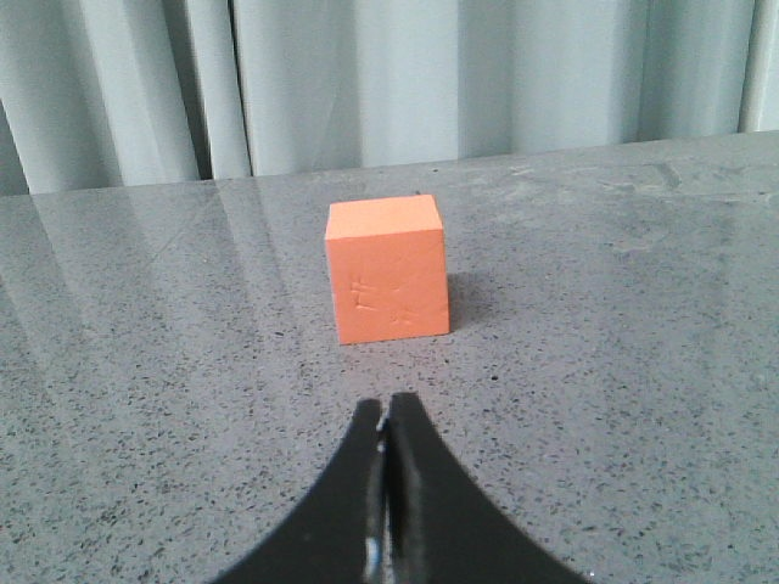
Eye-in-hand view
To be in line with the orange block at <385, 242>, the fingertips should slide 5 mm left.
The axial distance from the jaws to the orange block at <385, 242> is 186 mm.
